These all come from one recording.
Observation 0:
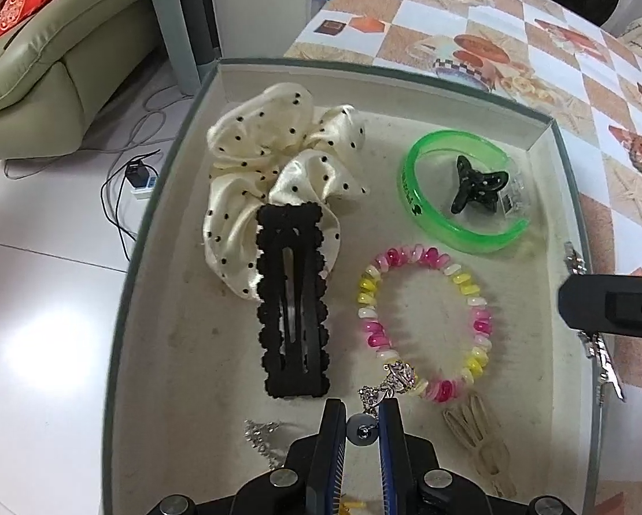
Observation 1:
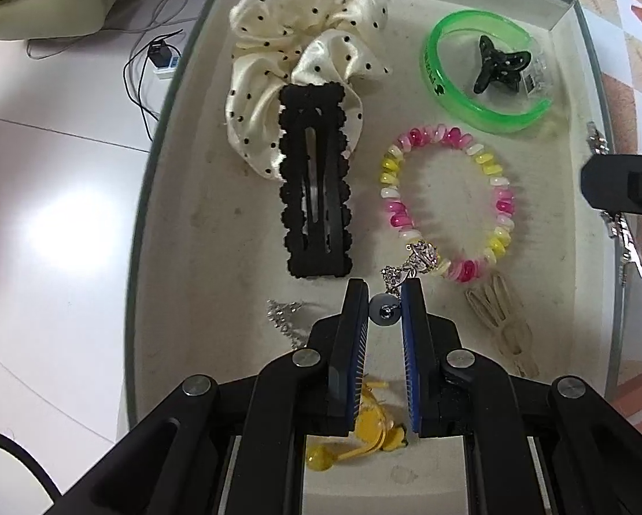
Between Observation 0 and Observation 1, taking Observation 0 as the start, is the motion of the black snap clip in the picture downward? No
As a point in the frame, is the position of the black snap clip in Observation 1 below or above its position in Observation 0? Above
